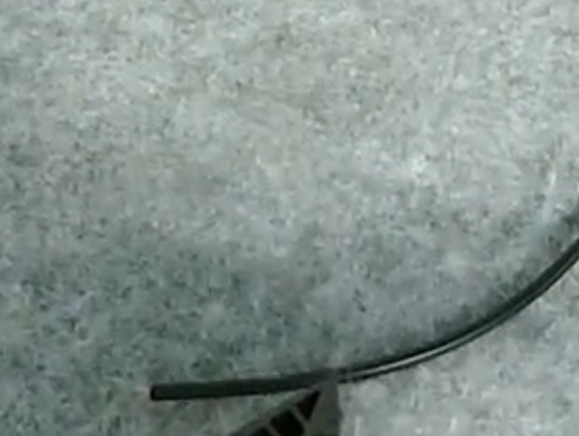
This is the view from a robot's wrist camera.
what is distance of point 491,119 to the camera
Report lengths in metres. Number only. 0.219
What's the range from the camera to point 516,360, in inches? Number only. 7.6
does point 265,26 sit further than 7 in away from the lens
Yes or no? Yes
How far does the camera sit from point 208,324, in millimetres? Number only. 202
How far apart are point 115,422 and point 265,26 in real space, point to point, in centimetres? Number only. 9.9
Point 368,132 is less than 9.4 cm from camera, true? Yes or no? No
